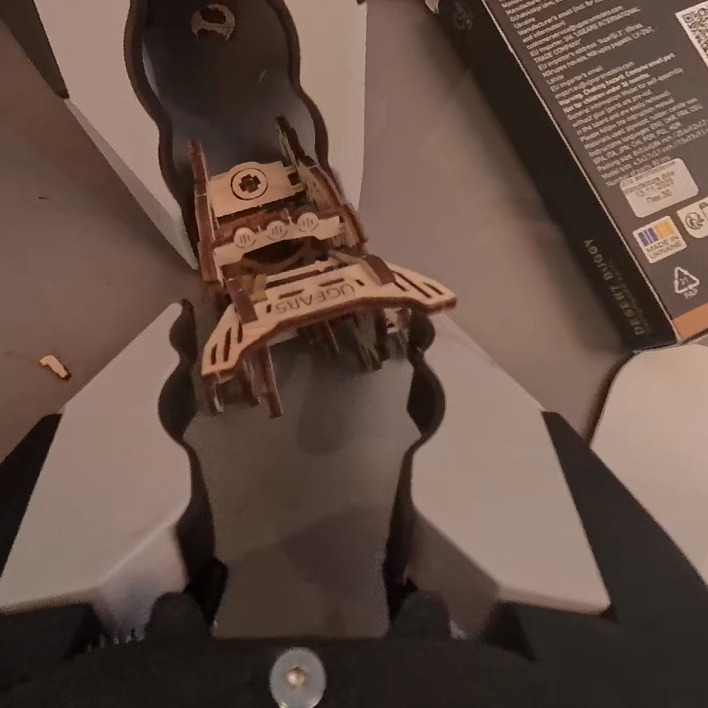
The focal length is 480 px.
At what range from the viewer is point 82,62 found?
12.2cm

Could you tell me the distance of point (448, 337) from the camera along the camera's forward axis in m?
0.117

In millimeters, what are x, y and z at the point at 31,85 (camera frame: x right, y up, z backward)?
(-130, 107, -176)

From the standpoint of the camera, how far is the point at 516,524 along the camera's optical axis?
7.3 cm

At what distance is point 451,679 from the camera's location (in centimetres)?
5.1

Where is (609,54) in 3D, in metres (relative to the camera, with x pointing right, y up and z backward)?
(0.088, 0.105, -0.178)

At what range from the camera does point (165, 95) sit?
0.599 ft

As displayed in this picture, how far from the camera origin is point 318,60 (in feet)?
0.444

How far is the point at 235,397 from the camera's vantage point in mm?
167

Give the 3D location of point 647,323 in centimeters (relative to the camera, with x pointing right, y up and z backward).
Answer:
(9.8, 1.1, -17.5)

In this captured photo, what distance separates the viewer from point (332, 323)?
0.169 metres

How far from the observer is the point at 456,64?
0.202 meters

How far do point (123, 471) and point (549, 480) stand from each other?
0.069 meters
